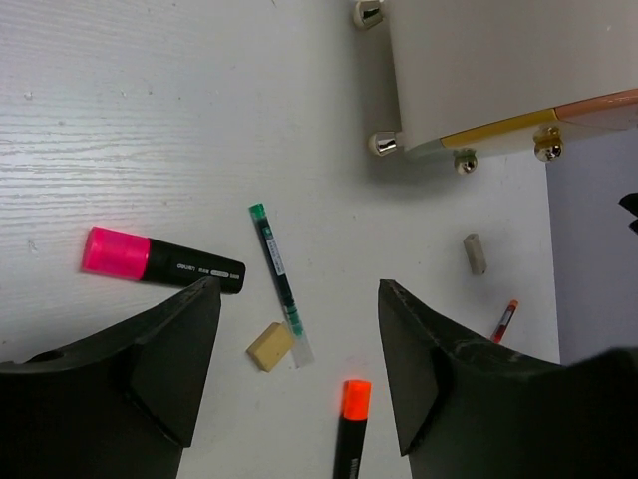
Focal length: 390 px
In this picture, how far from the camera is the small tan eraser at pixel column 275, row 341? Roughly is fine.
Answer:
That's 30 centimeters.
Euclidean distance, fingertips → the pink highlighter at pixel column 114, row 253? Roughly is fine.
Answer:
The pink highlighter is 14 centimeters away.
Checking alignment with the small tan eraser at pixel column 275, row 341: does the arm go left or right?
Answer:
Confirmed: left.
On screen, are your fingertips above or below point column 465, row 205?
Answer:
The fingertips appear below point column 465, row 205 in the picture.
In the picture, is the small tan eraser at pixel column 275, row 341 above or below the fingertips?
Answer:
The small tan eraser at pixel column 275, row 341 appears below the fingertips in the picture.
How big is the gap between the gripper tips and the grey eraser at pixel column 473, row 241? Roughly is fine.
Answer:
Distance is 42 centimeters.
